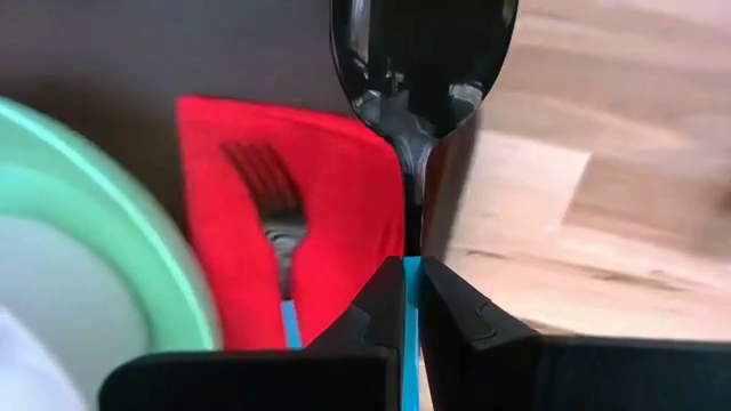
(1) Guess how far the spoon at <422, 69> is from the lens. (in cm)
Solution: About 8.8 cm
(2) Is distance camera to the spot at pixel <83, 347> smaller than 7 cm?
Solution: No
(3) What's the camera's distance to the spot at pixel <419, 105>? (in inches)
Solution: About 3.6 in
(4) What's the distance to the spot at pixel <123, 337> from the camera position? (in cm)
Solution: About 19.8 cm
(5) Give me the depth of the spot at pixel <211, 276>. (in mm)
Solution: About 209 mm
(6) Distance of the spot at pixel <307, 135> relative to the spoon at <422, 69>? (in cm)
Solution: About 8.7 cm
